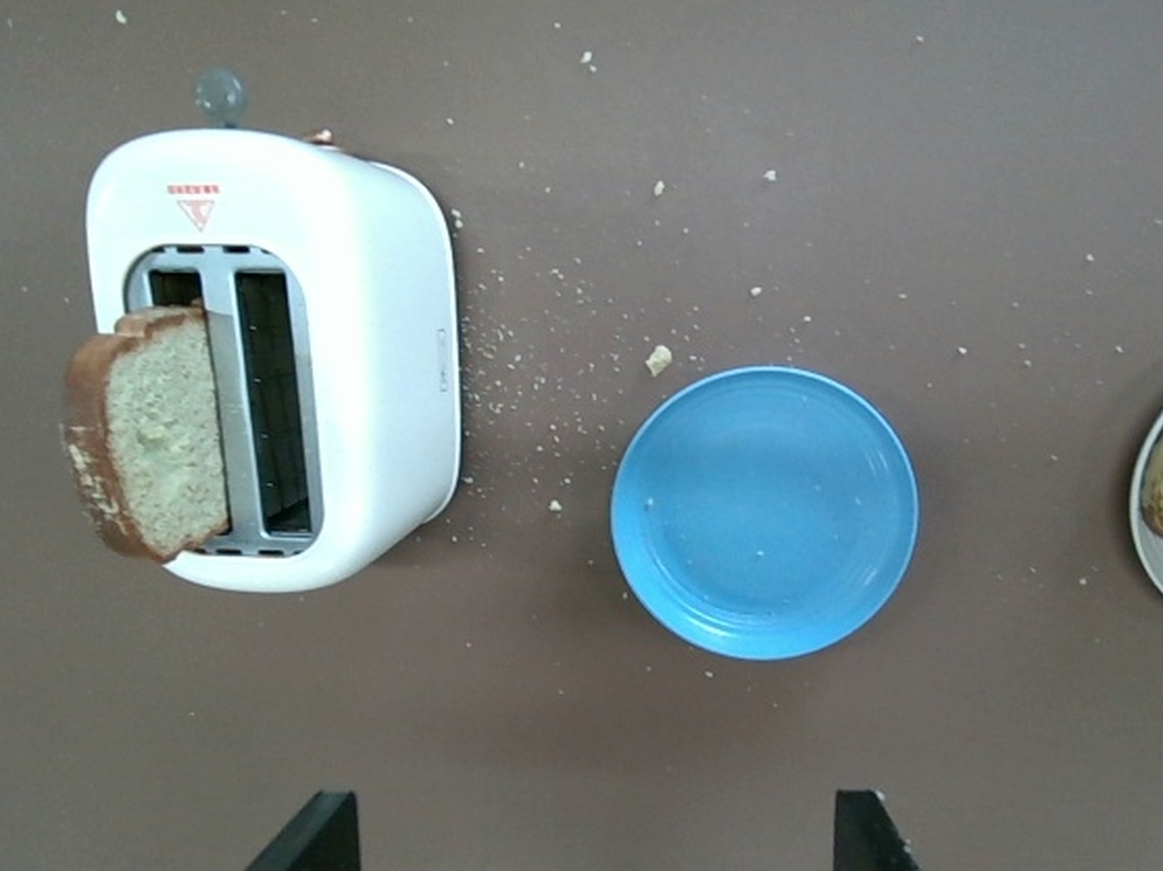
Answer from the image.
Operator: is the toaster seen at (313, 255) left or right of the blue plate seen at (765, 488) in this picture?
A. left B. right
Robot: A
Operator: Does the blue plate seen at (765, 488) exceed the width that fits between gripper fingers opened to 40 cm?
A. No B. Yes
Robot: A
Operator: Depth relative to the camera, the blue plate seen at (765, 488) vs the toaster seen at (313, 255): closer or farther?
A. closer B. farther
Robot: B
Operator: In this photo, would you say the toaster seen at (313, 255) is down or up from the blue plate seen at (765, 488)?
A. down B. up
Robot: B
